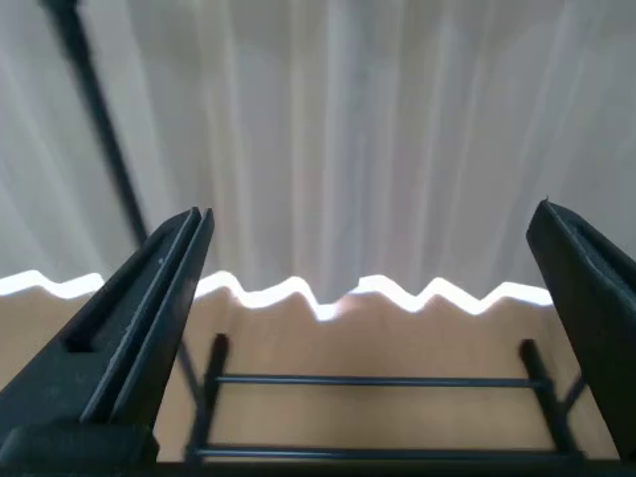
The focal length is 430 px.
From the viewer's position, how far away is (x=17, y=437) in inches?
4.13

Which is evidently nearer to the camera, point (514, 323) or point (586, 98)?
point (586, 98)

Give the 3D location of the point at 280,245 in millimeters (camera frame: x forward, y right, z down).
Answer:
(1123, -99, 17)

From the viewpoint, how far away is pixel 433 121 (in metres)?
0.879

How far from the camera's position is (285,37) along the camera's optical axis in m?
0.802

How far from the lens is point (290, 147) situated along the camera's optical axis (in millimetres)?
954

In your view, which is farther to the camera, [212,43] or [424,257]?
[424,257]

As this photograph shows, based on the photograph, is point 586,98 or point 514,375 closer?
point 586,98

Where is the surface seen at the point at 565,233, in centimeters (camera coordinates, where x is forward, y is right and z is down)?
(17.7, 10.2, -0.2)

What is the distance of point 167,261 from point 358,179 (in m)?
0.815

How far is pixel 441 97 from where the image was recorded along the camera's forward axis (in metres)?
0.850

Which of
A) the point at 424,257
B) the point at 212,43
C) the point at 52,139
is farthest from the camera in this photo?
the point at 424,257

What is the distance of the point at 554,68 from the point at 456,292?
0.615 m

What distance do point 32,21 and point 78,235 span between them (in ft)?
1.632

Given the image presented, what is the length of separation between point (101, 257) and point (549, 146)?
3.645ft

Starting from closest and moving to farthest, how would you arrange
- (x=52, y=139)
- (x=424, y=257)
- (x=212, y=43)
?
(x=212, y=43) < (x=52, y=139) < (x=424, y=257)

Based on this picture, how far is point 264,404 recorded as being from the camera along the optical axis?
95.9cm

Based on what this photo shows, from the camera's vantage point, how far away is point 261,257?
1.129 meters

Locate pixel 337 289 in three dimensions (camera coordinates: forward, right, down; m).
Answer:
(1.138, 0.047, 0.131)

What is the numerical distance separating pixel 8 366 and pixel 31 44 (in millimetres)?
729

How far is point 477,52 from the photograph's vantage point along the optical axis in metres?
0.802

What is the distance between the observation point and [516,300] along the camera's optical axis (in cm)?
118.9

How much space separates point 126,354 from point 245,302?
107.5 centimetres
